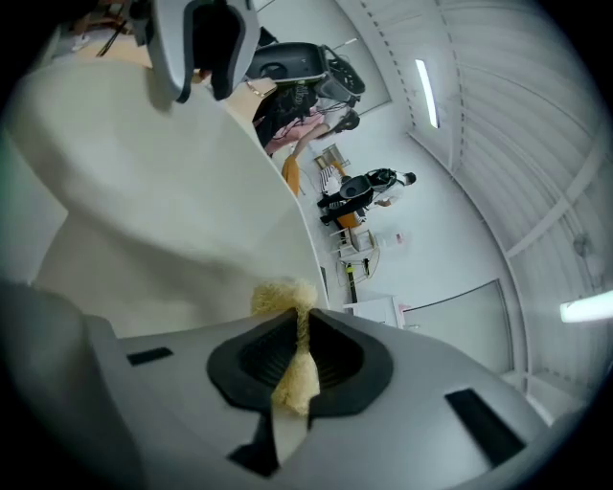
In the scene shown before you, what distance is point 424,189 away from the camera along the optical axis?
2.42 m

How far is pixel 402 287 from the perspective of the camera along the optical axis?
2119 millimetres

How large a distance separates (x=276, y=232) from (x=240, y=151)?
0.10 m

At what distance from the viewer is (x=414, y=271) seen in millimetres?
2101

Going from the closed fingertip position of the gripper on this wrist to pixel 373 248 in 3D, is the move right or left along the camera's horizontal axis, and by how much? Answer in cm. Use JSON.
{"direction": "right", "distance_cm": 116.1}

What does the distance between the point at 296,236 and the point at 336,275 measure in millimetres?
2317

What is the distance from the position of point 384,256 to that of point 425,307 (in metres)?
1.13

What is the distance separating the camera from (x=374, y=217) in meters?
2.90

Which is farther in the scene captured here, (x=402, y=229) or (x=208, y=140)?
(x=402, y=229)

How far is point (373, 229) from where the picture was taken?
284.1cm

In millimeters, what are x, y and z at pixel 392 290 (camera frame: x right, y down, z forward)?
(1484, 873, 2208)

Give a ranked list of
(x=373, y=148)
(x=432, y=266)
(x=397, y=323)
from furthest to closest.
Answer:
(x=373, y=148), (x=432, y=266), (x=397, y=323)

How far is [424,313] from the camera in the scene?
178.7cm

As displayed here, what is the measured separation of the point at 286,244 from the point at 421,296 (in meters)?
2.72

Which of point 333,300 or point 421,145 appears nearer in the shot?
point 333,300

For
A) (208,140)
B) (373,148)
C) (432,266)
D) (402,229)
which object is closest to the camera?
(208,140)

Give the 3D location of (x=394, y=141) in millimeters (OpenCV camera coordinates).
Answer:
(2505, -2810, 3273)

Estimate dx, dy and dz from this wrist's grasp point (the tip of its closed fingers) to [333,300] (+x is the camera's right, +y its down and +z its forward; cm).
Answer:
(40.3, 82.0, 184.8)

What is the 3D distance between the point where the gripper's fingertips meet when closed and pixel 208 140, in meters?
0.18

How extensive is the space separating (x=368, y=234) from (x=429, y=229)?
1167 millimetres

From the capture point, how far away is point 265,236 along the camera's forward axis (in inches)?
6.60

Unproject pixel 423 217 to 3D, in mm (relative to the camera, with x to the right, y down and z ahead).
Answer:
(2223, -418, 2279)

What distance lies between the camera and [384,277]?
2365 millimetres

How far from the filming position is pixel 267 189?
0.509 feet

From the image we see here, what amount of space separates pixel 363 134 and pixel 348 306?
4192 millimetres

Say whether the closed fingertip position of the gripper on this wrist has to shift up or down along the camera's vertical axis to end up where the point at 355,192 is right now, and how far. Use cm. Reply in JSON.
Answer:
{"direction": "up", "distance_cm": 72.6}

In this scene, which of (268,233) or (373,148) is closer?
(268,233)
